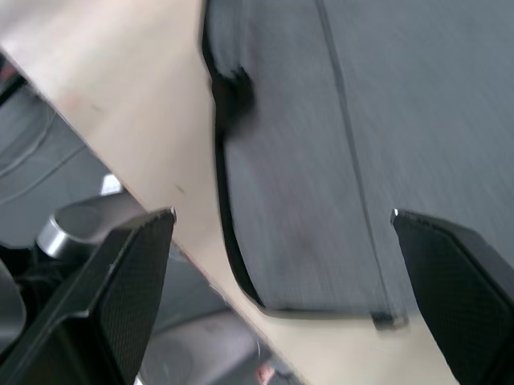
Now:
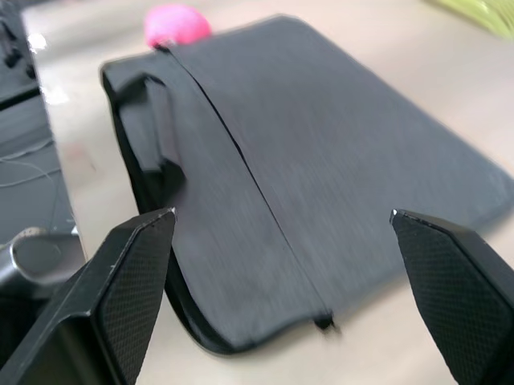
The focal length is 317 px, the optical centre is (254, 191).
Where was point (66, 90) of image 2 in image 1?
[37, 51]
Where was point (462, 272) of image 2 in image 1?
on the gripper
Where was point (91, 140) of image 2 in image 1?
[84, 86]
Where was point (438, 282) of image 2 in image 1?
on the gripper
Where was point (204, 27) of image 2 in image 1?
out of view
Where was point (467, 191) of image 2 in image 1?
out of view
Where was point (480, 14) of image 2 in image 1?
out of view
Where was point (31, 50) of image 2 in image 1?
out of view
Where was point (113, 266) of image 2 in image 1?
on the gripper
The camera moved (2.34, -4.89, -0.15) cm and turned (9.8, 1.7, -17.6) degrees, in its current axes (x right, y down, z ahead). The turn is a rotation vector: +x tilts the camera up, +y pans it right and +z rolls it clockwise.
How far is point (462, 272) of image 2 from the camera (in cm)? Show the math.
Same point in image 1: it moves with the camera, so can't triangulate
Depth by eye ≈ 6.8 cm
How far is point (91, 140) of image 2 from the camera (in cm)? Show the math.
Same point in image 1: (84, 86)
Lens distortion: small
Corrected for the turn = (84, 86) rotated by (-9.8, -1.7, 17.6) degrees = (112, 96)
Parallax in y = 96 - 140 = -44 px
Pixels from centre = 96 - 191 = -95 px
Depth = (focal length × move down - pixels from centre × move ahead) / parallax = (317 × (-4.89) - (-95) × (-0.15)) / (-44) = (-1550.13 - 14.25) / (-44) = -1564.38 / (-44) = 35.6 cm
